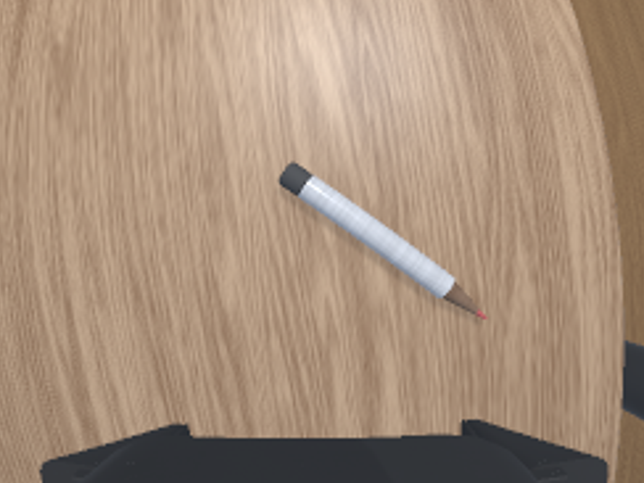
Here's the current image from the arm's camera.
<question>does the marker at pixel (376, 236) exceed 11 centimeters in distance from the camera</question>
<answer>Yes.</answer>
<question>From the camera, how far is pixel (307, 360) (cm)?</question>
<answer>23.2</answer>
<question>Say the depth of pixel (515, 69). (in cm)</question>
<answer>23.8</answer>
